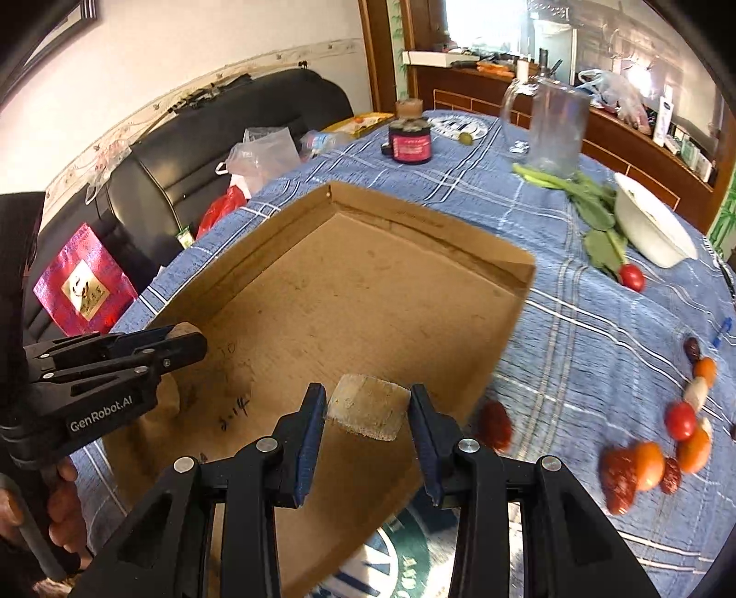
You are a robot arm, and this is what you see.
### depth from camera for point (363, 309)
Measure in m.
Looks like 0.204 m.

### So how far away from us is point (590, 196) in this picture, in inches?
Its depth is about 9.7 in.

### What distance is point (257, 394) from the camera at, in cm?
Estimated at 17.3 cm.

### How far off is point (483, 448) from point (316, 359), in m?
Looks like 0.133 m.

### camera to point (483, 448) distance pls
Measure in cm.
I'd say 7.0 cm.

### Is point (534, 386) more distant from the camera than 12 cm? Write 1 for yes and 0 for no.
1

